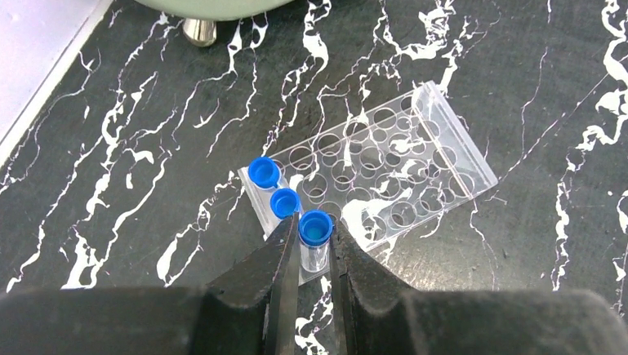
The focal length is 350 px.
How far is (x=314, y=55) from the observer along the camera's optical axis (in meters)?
0.272

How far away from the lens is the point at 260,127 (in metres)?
0.256

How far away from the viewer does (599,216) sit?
0.730 ft

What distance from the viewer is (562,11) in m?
0.270

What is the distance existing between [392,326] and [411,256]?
19.5 centimetres

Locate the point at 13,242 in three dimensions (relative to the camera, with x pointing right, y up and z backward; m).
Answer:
(-0.208, -0.045, -0.244)

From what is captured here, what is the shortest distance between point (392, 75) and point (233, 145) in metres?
0.127

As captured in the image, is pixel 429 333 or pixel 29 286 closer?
pixel 429 333

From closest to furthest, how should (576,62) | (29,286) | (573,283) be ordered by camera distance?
(573,283)
(29,286)
(576,62)

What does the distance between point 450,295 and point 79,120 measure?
0.307m

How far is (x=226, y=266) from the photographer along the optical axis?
22.9 centimetres

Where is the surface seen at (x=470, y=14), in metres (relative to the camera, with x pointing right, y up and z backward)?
(0.122, 0.127, -0.274)

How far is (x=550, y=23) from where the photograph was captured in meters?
0.267

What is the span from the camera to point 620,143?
236 millimetres

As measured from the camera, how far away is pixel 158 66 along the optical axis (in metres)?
0.277

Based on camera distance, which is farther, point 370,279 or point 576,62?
point 576,62

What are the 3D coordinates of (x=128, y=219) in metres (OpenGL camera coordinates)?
(-0.128, -0.029, -0.243)

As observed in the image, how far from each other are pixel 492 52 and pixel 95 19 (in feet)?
1.051

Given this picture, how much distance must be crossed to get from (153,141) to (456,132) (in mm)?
217

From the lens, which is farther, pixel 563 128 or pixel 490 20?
pixel 490 20

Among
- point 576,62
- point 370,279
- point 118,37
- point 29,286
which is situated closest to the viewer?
point 370,279

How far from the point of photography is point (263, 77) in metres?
0.268

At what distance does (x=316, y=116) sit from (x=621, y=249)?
216mm
